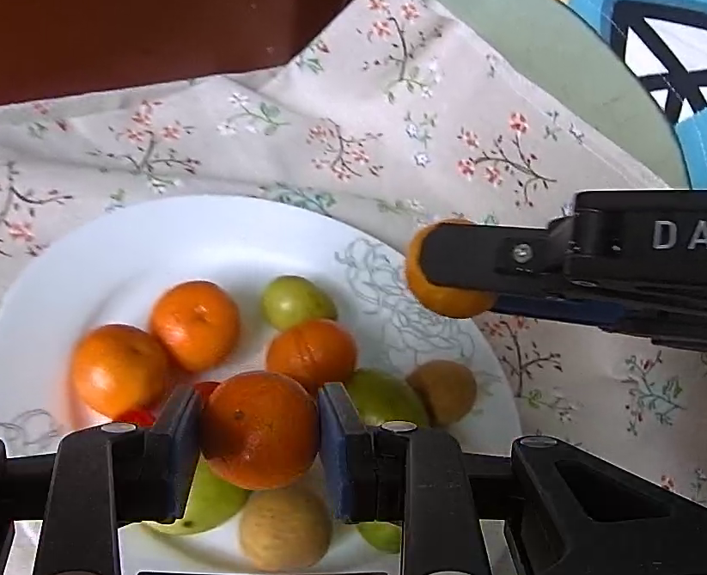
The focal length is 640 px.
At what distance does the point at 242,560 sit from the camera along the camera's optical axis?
0.186m

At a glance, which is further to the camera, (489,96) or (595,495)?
(489,96)

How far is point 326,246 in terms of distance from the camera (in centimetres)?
29.7

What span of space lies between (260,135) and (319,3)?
10.1 centimetres

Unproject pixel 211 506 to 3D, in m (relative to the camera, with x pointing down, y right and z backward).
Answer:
(0.065, -0.040, -0.177)

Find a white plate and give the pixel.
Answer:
(108, 271)

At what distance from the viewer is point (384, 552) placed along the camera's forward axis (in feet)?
0.669

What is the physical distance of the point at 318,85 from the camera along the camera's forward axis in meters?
0.393

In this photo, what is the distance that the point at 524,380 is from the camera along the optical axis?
0.299m

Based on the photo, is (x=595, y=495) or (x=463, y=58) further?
(x=463, y=58)

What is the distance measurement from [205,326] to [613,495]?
161 millimetres

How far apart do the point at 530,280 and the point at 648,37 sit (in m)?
0.197

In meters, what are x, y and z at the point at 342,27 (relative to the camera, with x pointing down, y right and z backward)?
(-0.154, -0.004, -0.360)

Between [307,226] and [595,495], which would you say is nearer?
[595,495]

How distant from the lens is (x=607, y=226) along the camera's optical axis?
0.127m

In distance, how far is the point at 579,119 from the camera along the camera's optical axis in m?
0.309

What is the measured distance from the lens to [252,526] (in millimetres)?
177

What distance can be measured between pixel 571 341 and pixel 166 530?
0.232 m
